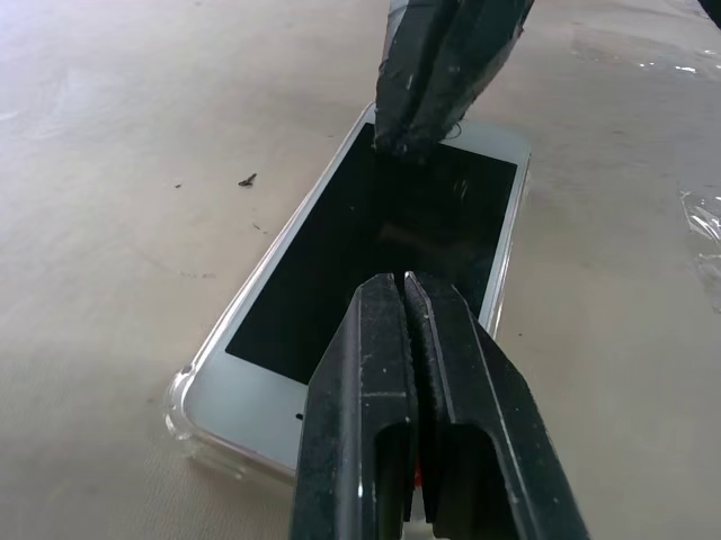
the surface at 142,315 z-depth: 10.5 cm
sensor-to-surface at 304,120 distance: 15.5 cm
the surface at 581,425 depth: 9.6 cm
